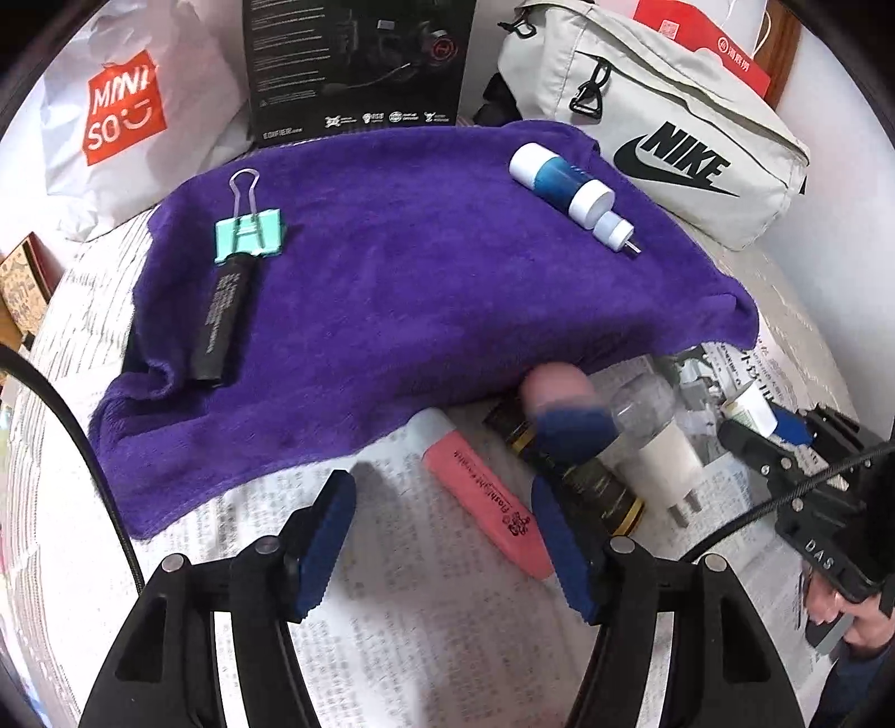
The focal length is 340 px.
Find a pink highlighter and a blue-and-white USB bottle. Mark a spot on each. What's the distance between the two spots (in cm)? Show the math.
Pink highlighter: pixel (448, 456), depth ≈ 11.8 cm
Blue-and-white USB bottle: pixel (564, 185), depth ≈ 19.2 cm
Gap in the image plane ≈ 17.9 cm
Depth gap = 19.2 - 11.8 = 7.4 cm
Total distance = √(gap in the image plane² + depth gap²) = √(17.9² + 7.4²) = 19.4 cm
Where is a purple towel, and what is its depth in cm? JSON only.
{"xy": [420, 281], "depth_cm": 16.5}
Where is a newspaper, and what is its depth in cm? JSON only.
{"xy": [427, 628], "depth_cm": 9.9}
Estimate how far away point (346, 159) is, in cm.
19.8
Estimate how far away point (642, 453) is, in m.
0.117
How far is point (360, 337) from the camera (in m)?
0.146
